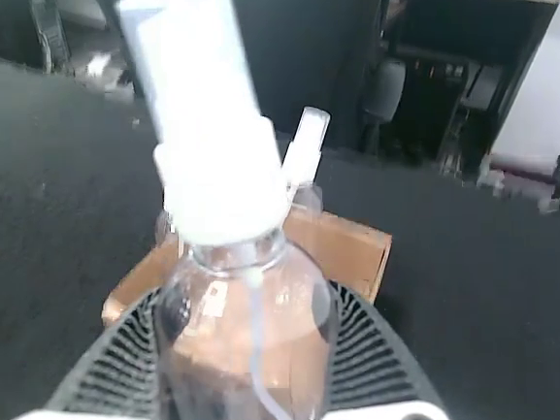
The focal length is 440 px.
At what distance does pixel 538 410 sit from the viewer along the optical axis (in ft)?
0.94

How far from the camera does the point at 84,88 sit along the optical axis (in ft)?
1.82

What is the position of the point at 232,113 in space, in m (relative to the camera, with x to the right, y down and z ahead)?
(-0.009, -0.018, 0.082)

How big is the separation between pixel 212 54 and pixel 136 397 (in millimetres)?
66

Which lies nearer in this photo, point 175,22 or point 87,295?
point 175,22

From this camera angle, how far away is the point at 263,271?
0.10 meters

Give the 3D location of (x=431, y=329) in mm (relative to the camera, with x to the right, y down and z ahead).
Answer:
(111, 88, 327)

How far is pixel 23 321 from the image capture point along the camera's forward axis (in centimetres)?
31.4

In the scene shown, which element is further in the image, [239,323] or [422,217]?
[422,217]

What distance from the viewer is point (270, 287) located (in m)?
0.10

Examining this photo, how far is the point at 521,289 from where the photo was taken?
357mm

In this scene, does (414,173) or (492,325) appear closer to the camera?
(492,325)

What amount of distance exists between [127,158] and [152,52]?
40.2 centimetres

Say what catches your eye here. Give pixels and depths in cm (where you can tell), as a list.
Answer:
- clear bottle (241, 305)
- box (353, 251): 36.0 cm

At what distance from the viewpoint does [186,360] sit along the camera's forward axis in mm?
100

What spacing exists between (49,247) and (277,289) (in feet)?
1.07

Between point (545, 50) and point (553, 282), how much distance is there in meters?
1.40

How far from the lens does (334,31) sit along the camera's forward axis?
0.65 m
